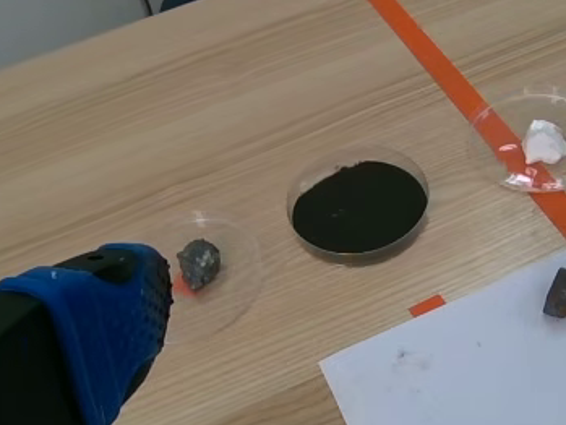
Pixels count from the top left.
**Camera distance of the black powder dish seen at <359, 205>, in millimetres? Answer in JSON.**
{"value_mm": 403}

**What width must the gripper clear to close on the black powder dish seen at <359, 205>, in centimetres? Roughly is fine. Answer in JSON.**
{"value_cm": 9}

